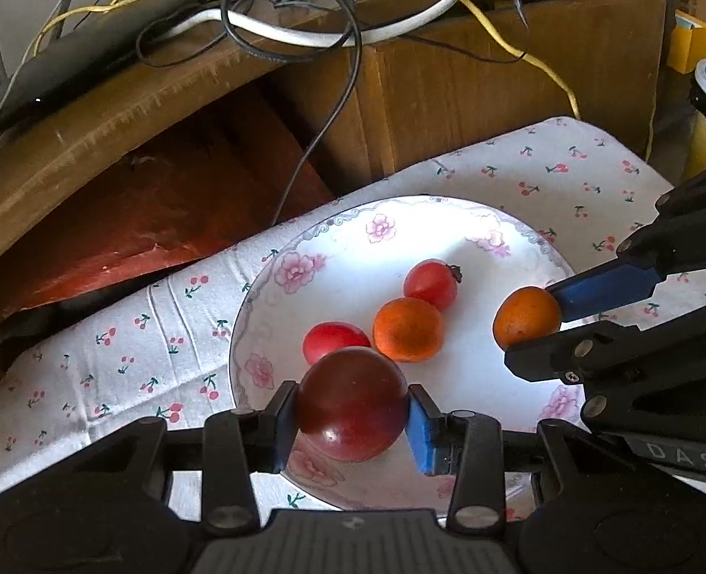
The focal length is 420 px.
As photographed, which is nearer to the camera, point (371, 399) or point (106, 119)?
point (371, 399)

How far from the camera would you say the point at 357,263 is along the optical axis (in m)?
0.254

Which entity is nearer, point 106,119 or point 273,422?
point 273,422

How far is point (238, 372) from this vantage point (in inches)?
7.83

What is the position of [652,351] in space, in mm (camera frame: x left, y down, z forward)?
(-74, 16, 84)

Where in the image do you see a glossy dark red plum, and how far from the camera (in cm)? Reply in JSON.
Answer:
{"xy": [351, 403], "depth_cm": 13.3}

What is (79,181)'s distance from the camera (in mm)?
169

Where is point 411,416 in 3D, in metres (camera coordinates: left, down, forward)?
(-0.020, 0.044, 0.137)

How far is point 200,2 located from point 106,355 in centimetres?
27.2

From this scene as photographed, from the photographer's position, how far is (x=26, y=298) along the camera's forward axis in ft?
0.795

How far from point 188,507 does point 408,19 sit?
0.293 metres

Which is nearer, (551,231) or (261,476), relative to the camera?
(261,476)

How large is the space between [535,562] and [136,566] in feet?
0.180

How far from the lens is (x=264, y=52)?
0.161 m

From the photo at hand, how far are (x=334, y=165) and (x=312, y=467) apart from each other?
1.021 feet

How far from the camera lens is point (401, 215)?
253 millimetres

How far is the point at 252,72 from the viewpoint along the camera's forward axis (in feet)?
0.644

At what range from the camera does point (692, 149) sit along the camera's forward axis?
0.438 meters
